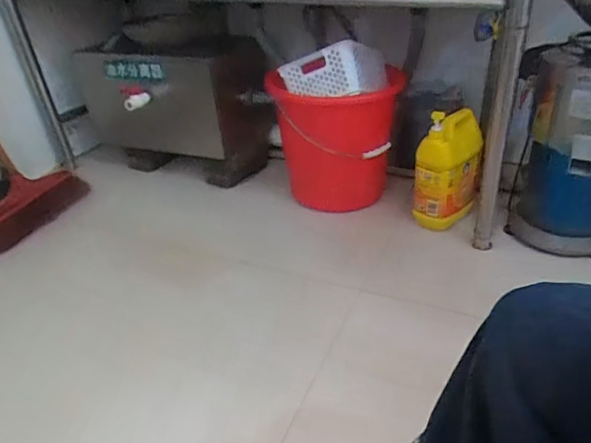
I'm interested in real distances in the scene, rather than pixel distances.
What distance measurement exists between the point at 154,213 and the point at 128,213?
0.236ft

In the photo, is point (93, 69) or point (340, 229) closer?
point (340, 229)

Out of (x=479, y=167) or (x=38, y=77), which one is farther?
(x=38, y=77)

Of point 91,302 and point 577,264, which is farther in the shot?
point 91,302

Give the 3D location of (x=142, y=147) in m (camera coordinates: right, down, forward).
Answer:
(-0.466, -0.227, 1.564)

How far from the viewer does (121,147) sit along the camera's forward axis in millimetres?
1667

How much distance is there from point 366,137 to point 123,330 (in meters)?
0.791

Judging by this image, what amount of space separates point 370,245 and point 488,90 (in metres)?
0.974

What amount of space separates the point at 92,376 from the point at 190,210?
492mm

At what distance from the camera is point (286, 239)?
4.378 feet

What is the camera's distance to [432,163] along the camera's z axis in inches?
47.32

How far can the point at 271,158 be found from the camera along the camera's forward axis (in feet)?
5.355

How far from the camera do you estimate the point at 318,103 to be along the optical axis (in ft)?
3.700

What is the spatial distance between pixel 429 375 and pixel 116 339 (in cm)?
79.8

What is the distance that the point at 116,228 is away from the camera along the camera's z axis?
142.7cm

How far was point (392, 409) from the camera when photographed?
0.850m

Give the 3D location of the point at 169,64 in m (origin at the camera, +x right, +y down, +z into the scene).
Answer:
(-0.331, -0.416, 1.351)

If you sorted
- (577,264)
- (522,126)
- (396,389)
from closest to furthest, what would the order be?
(396,389), (577,264), (522,126)

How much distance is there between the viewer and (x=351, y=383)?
885mm

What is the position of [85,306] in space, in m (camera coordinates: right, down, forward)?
(-0.535, 0.218, 1.322)

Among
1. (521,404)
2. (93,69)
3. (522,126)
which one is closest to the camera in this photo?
(521,404)

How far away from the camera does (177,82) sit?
1.402m

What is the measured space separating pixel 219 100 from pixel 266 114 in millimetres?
140
